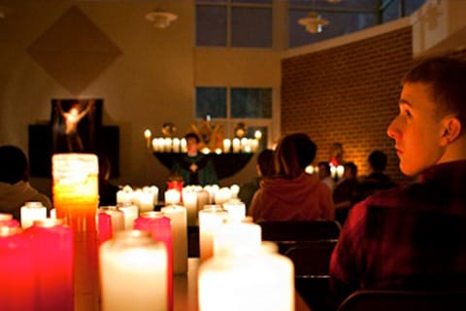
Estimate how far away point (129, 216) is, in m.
1.800
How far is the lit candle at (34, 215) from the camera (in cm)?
165.0
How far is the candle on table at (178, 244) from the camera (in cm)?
171.1
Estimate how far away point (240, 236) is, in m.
1.171
